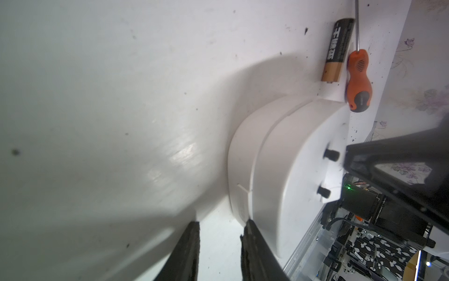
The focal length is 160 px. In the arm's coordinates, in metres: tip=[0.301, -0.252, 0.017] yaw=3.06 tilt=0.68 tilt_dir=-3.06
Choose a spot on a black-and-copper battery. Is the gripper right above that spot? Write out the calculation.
Black-and-copper battery: pixel (340, 38)
Where the gripper would land: (211, 216)
Gap right in the picture ≈ 0.136 m
Gap up in the picture ≈ 0.108 m
Picture right, in the arm's axes = (cos(yaw), sin(yaw)) = (cos(3.06), sin(3.06)) = (-0.997, 0.082)
Picture up, in the arm's axes = (-sin(yaw), cos(yaw)) = (-0.082, -0.997)
Move = gap right · picture right + gap up · picture up = 0.136 · (-0.997, 0.082) + 0.108 · (-0.082, -0.997) = (-0.144, -0.097) m
Goal = tip + move = (0.301, -0.252) + (-0.144, -0.097) = (0.157, -0.349) m
Distance to move = √((-0.144)² + (-0.097)²) = 0.174 m
Lined up (within 0.02 m)? 0.174 ≥ 0.02, so no
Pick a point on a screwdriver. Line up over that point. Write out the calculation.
Screwdriver: pixel (359, 90)
Where the gripper would land: (211, 216)
Gap right in the picture ≈ 0.224 m
Gap up in the picture ≈ 0.062 m
Picture right, in the arm's axes = (cos(yaw), sin(yaw)) = (cos(3.06), sin(3.06)) = (-0.997, 0.082)
Picture up, in the arm's axes = (-sin(yaw), cos(yaw)) = (-0.082, -0.997)
Move = gap right · picture right + gap up · picture up = 0.224 · (-0.997, 0.082) + 0.062 · (-0.082, -0.997) = (-0.228, -0.043) m
Goal = tip + move = (0.301, -0.252) + (-0.228, -0.043) = (0.073, -0.295) m
Distance to move = √((-0.228)² + (-0.043)²) = 0.232 m
Lined up before the move (within 0.02 m)? 0.232 ≥ 0.02, so no
